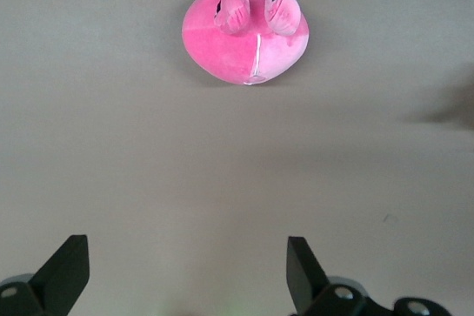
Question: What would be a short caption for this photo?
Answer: Pink plush toy beyond an open black gripper

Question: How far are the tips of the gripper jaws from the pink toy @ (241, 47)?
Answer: Approx. 34.9cm

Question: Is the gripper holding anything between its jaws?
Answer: No, there is nothing between the jaws.

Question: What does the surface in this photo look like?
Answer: It is a plain, smooth, greyish surface with some soft shadows.

